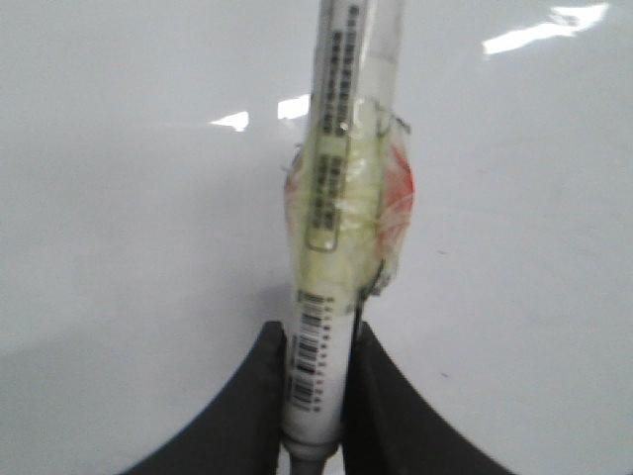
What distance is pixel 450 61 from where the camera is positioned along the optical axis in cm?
16.9

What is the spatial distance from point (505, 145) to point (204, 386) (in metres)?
0.135

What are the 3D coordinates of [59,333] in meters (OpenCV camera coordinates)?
(-0.078, 0.035, 0.150)

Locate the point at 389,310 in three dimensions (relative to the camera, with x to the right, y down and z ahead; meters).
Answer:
(0.026, 0.033, 0.176)

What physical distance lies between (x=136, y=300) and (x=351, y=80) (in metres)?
0.107

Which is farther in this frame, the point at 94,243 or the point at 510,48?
the point at 510,48

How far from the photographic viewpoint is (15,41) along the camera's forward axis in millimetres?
136

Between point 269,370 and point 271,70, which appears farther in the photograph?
point 271,70

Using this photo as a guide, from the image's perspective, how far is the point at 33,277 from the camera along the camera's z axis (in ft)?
0.478

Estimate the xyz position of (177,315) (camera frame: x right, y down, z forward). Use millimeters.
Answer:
(-45, 31, 158)

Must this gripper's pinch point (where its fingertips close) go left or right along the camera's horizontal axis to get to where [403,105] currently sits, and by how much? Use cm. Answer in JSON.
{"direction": "right", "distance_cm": 3.0}

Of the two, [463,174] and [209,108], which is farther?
[463,174]

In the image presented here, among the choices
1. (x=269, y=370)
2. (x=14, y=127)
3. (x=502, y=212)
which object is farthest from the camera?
(x=502, y=212)

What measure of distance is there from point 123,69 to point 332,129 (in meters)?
0.090

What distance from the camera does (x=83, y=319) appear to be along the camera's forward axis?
15.1 centimetres

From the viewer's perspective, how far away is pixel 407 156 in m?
0.170

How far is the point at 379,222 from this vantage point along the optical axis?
9.1 cm

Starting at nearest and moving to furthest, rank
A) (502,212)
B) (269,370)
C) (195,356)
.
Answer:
1. (269,370)
2. (195,356)
3. (502,212)

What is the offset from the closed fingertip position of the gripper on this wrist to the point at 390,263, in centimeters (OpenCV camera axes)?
(1.5, -2.4, -1.6)

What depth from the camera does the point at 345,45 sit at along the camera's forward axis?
0.264ft

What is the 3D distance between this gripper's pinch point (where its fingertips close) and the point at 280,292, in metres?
0.050

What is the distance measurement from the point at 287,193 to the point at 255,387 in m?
0.042

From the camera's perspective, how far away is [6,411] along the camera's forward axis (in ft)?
0.490

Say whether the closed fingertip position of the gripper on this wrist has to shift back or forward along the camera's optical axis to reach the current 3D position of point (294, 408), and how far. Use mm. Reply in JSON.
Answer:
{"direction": "back", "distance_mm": 25}

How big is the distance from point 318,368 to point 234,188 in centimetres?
8.0

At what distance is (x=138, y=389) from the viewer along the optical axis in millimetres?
158

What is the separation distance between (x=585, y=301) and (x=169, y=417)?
163 millimetres
